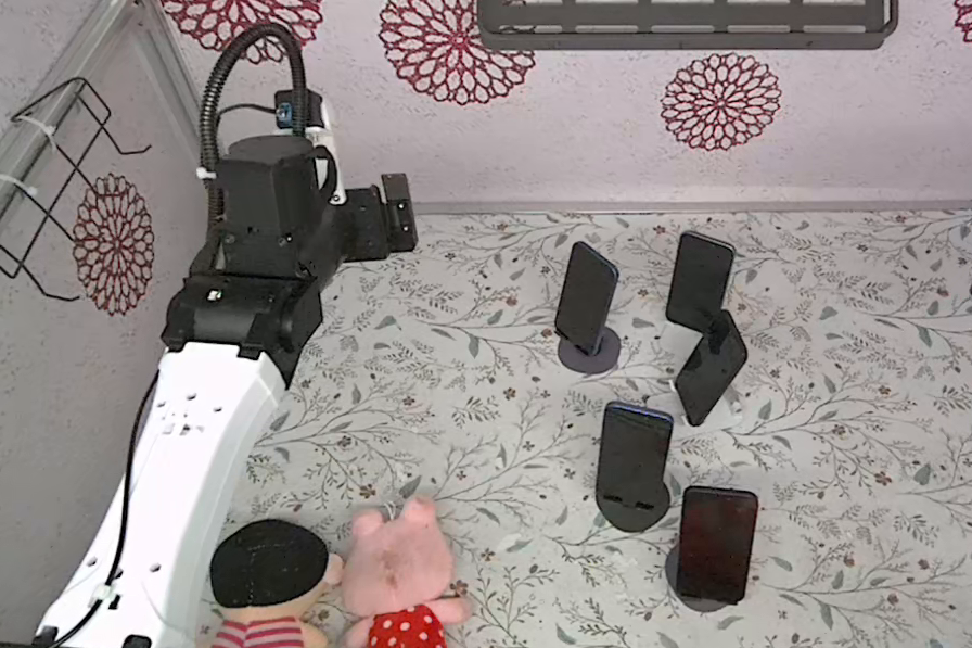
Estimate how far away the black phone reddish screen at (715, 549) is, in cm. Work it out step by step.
Endpoints: (676, 540), (754, 558)
True size ≈ 7.9 cm
Apparent size = √((754 − 676)² + (558 − 540)²) = 80 px
Focal length ≈ 810 px
Depth = focal length × true size ÷ apparent size = 810 × 7.9 ÷ 80 = 80.0 cm
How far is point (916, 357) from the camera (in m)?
1.071
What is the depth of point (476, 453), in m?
0.983
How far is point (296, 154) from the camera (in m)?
0.551
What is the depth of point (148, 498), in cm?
44.2
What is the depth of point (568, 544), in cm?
90.6
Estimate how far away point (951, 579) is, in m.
0.882
